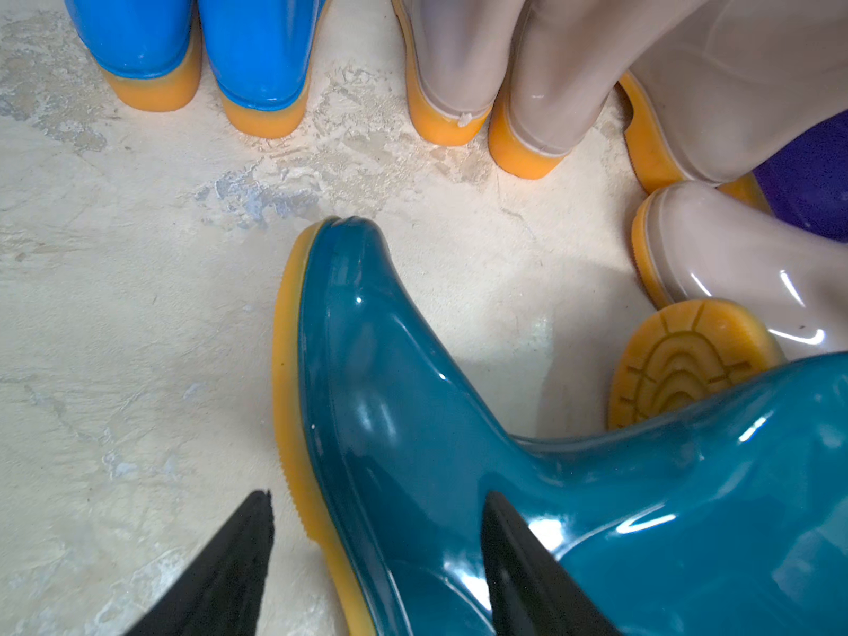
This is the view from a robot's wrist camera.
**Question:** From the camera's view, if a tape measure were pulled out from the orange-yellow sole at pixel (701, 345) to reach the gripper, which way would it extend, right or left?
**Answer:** left

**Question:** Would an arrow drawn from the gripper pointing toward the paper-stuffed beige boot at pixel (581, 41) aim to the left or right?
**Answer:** right

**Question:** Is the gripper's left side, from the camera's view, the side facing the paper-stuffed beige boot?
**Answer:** no

